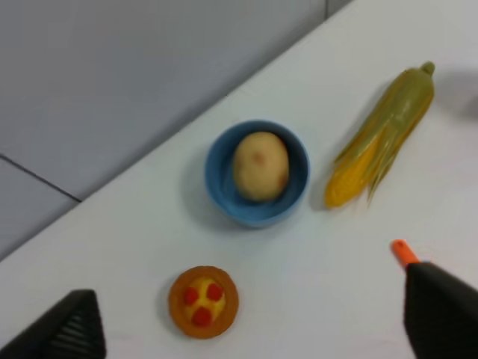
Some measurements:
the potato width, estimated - 2 inches
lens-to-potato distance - 18 inches
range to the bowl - 20 inches
